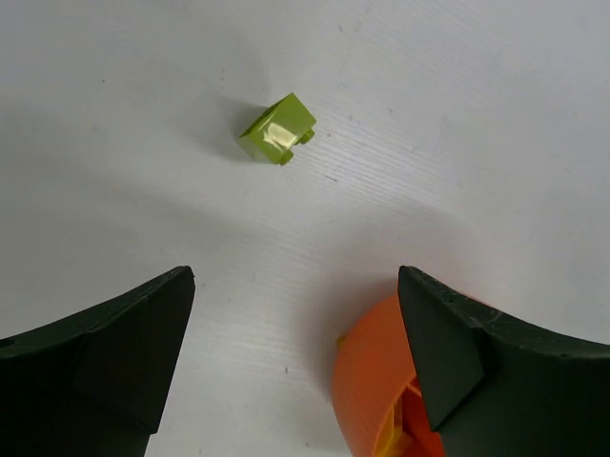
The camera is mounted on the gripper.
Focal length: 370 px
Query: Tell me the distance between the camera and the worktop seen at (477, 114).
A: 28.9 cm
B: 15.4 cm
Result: A
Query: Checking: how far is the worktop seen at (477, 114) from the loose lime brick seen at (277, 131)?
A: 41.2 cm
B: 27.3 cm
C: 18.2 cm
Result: C
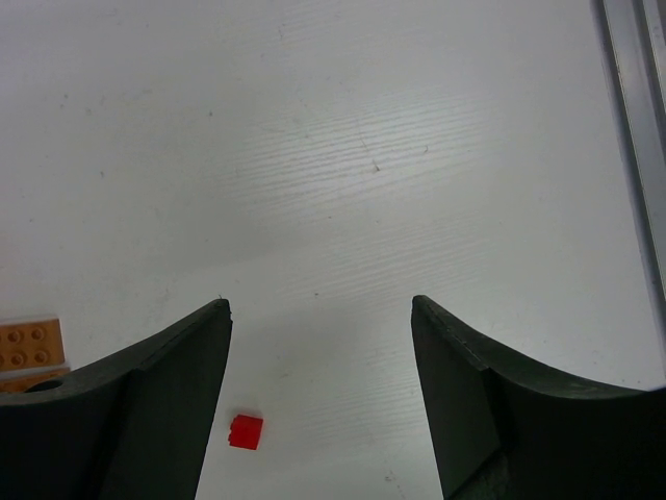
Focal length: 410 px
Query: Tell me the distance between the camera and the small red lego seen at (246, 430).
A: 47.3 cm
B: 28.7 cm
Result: B
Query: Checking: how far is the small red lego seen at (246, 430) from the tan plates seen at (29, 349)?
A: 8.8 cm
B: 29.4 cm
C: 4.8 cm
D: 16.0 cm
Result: D
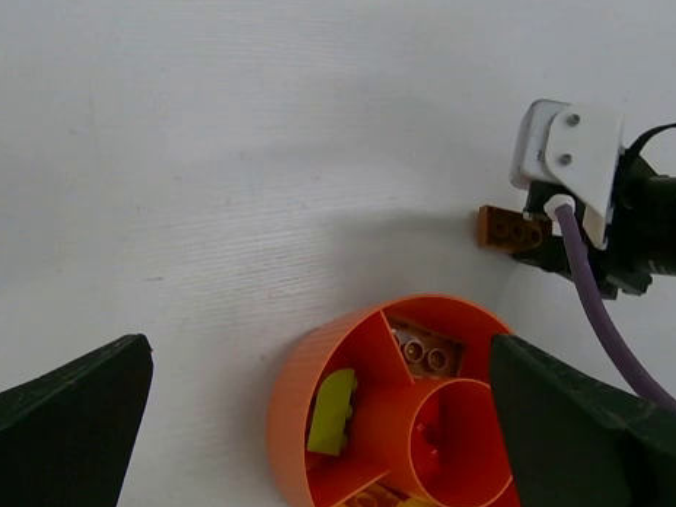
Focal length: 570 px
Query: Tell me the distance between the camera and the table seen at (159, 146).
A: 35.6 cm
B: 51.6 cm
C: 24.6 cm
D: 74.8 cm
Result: A
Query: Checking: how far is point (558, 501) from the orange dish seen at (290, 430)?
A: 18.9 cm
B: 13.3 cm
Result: A
